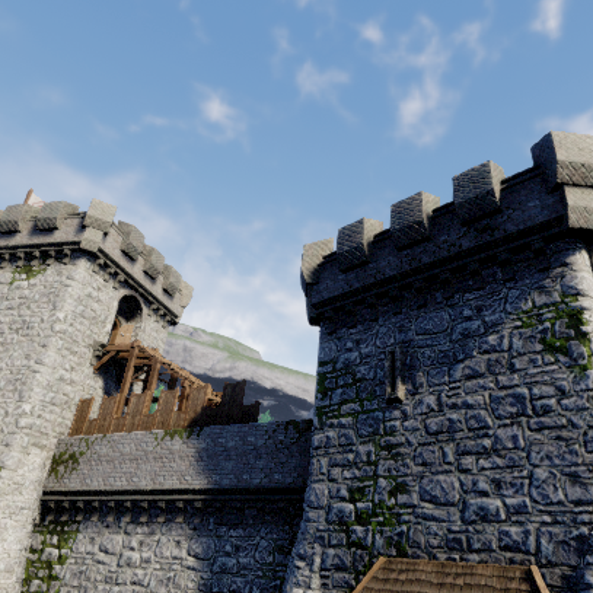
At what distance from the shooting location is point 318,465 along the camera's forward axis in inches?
621

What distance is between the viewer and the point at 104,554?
71.9 ft

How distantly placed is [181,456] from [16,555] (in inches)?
326

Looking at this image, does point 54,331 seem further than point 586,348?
Yes

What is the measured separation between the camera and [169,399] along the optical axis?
955 inches

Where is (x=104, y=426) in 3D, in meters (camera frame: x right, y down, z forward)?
(-9.70, 6.70, 25.80)

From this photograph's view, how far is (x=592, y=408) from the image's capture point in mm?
10250

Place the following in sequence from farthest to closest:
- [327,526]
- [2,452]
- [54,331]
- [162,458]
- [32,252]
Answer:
[32,252] → [54,331] → [2,452] → [162,458] → [327,526]

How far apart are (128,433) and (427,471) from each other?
1602cm

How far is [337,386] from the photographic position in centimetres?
1650

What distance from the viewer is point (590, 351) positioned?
10752mm

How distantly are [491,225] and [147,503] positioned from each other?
60.8ft

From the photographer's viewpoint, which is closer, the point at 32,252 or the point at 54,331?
the point at 54,331

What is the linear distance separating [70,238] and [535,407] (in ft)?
87.2

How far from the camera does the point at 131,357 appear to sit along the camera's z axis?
1113 inches

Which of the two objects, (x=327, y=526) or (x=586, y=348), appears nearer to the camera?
(x=586, y=348)

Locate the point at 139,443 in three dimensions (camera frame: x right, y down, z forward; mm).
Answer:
(-7150, 6881, 23113)

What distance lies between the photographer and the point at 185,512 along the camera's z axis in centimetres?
2067

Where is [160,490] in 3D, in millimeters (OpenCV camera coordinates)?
(-5656, 8357, 21201)

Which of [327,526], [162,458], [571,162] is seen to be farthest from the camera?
[162,458]

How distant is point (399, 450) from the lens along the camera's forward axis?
1367 cm

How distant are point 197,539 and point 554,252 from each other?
1747 cm

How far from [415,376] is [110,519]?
641 inches
